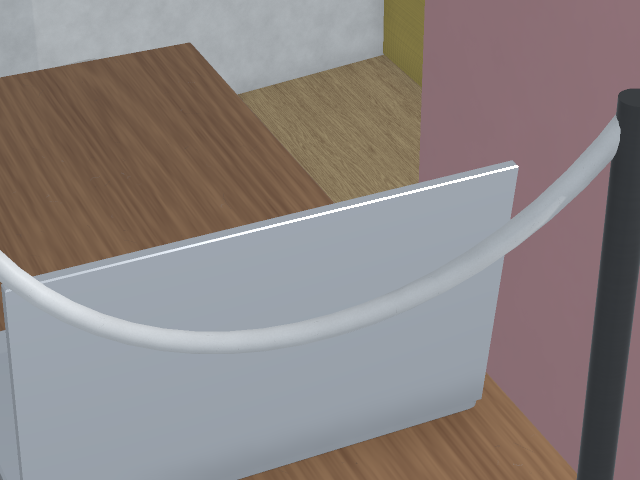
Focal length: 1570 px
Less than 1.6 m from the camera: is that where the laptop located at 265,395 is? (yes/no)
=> Yes.
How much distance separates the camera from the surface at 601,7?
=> Around 1.49 m.
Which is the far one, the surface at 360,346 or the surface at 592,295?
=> The surface at 592,295.
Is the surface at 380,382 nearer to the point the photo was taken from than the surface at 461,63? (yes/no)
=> Yes.
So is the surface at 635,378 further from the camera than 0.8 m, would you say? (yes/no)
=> Yes.
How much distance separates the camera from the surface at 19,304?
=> Around 0.92 m.
